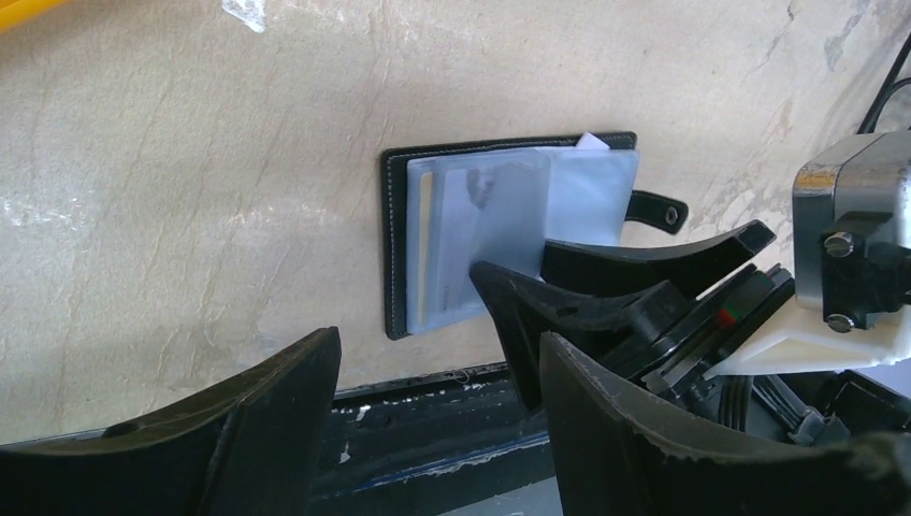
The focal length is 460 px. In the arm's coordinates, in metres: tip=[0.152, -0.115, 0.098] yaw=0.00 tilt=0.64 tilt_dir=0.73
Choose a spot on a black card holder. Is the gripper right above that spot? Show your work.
Black card holder: pixel (650, 210)
Going straight down, the gripper lands at: (351, 241)
Gap right in the picture ~ 0.178 m
Gap up in the picture ~ -0.005 m (measured parallel to the ground, though from here the point appears above the landing spot)
Picture right, in the arm's axes = (cos(yaw), sin(yaw)) = (cos(0.00), sin(0.00)) = (1.000, 0.000)
Picture up, in the arm's axes = (-sin(yaw), cos(yaw)) = (0.000, 1.000)
Move = gap right * picture right + gap up * picture up = 0.178 * (1.000, 0.000) + (-0.005) * (0.000, 1.000) = (0.178, -0.005) m
Goal = tip + move = (0.152, -0.115) + (0.178, -0.005) = (0.330, -0.120) m
Length of the move = sqrt(0.178**2 + (-0.005)**2) = 0.178 m
Lined up (within 0.02 m)? 0.178 >= 0.02, so no
